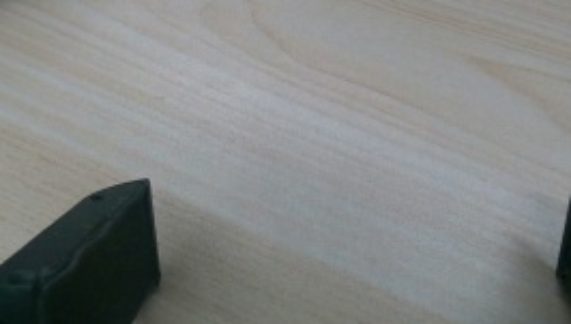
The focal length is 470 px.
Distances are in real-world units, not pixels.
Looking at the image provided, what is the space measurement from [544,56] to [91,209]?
4.77 inches

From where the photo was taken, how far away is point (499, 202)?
0.11m

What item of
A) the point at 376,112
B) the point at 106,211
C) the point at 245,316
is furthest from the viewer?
the point at 376,112

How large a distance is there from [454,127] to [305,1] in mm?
60

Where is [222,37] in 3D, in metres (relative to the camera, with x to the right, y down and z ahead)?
(-0.018, -0.036, 0.136)

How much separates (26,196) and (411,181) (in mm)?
92

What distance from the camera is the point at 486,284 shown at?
0.10m

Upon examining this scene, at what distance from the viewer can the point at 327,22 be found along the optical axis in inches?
5.41

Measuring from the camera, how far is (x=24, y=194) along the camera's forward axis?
0.12 meters

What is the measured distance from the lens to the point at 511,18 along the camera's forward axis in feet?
0.44

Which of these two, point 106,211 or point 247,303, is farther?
point 247,303

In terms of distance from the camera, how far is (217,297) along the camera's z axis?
0.327 ft

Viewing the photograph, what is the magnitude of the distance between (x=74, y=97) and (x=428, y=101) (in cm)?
9.4

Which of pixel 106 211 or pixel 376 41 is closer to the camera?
pixel 106 211

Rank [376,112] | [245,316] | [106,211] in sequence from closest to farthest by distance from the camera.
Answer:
[106,211]
[245,316]
[376,112]

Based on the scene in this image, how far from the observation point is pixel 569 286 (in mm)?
96

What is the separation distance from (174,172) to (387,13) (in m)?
0.08

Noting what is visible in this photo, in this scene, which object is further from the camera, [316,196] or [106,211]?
[316,196]

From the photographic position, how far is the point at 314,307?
0.10 m

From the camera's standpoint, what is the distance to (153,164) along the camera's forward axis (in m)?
0.12

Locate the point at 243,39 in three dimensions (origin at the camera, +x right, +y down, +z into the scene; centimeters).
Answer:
(-1.2, -3.5, 13.6)

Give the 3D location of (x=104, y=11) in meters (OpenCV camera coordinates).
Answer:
(-0.054, -0.045, 0.144)

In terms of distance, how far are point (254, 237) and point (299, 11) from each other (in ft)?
0.23
